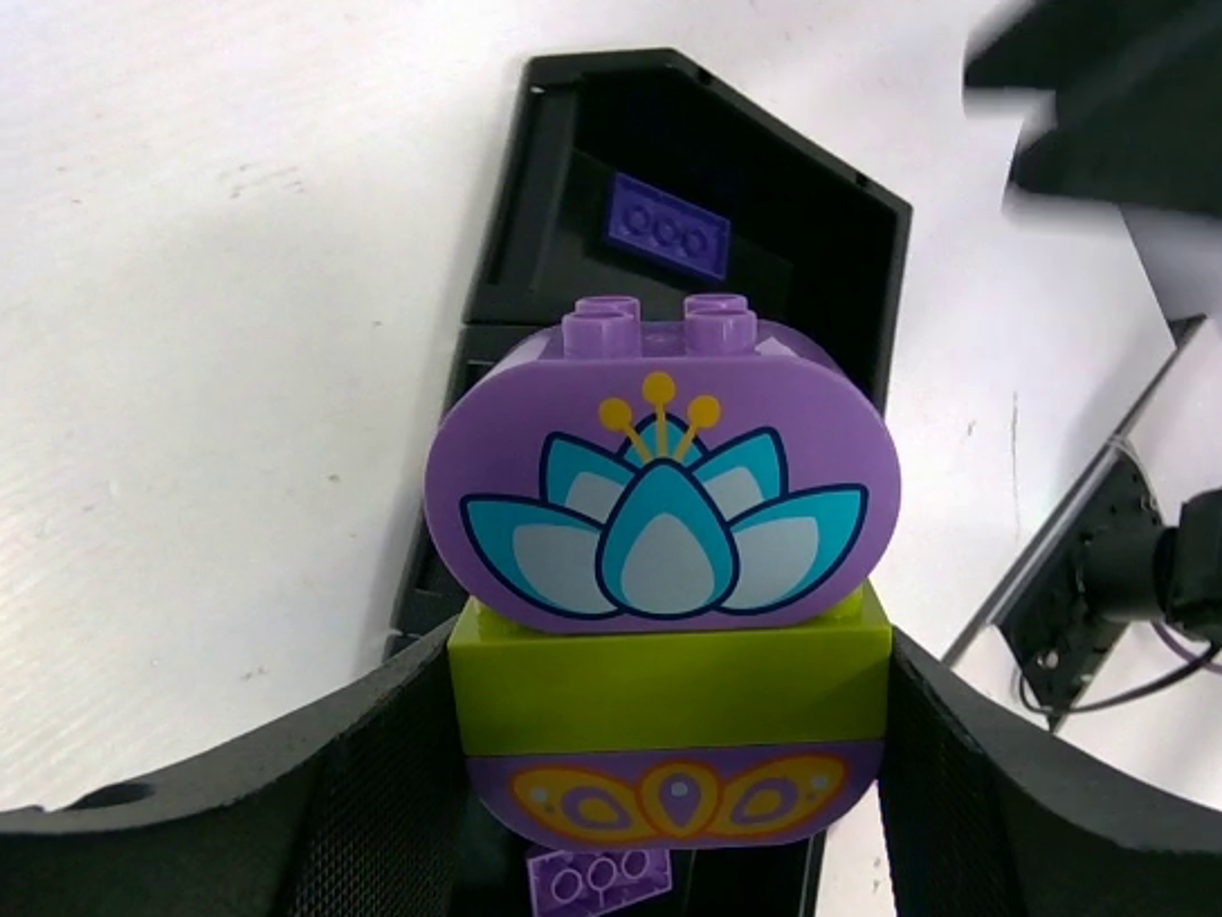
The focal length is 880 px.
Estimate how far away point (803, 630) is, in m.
0.123
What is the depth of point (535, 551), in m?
0.115
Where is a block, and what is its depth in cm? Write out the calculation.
Pixel: (684, 475)
Opposite edges: (426, 468), (894, 459)
Size in the image = √((894 − 426)² + (468 − 459)²) = 468 px
True size ≈ 5.9 cm
Distance = focal length × true size / size in the image = 880 × 5.9 / 468 = 11.1 cm
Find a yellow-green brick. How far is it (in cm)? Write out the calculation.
Pixel: (540, 693)
Opposite edges: (453, 679), (888, 662)
Size in the image = √((888 − 453)² + (679 − 662)²) = 435 px
True size ≈ 6.2 cm
Distance = focal length × true size / size in the image = 880 × 6.2 / 435 = 12.5 cm
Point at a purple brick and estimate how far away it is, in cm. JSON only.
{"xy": [654, 223], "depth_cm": 41.3}
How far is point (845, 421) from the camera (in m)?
0.109
